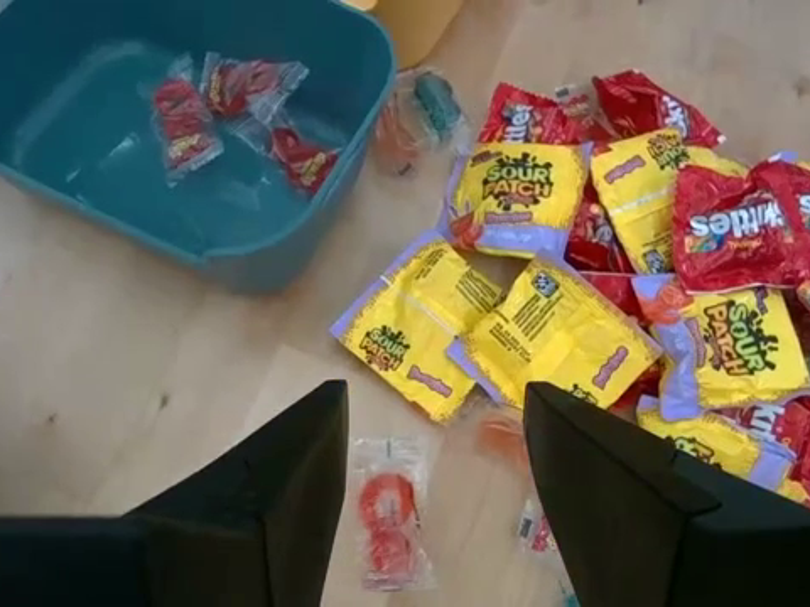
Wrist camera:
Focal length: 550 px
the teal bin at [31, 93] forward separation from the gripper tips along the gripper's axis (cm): 23
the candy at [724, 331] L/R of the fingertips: right
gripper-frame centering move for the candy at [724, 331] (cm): right 15 and down 5
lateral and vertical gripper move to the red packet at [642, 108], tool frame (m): right 0.14 and up 0.06
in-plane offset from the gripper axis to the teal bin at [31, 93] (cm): left 21 and up 7
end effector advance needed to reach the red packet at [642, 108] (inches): 10
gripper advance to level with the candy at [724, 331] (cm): 15
